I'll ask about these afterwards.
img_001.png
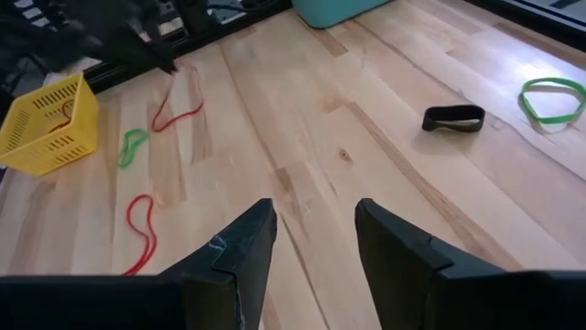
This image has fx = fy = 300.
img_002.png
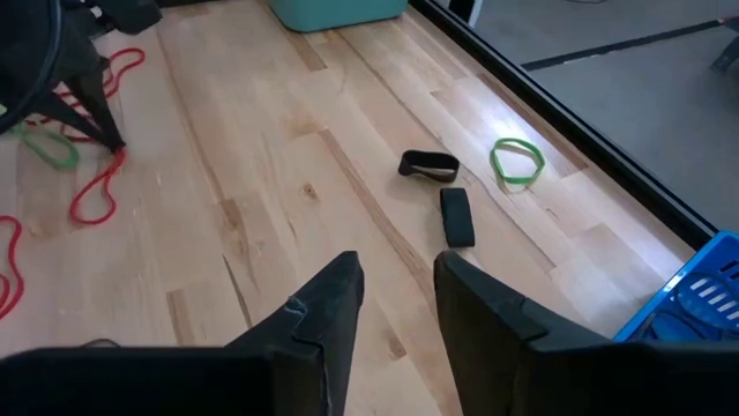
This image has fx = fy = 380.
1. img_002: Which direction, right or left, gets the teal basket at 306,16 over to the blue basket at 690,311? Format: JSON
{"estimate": "right"}
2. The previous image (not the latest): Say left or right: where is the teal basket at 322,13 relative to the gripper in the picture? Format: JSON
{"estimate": "right"}
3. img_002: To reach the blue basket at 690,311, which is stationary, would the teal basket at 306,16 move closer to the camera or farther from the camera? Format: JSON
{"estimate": "closer"}
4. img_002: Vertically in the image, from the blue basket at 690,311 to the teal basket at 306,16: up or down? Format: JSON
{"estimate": "up"}
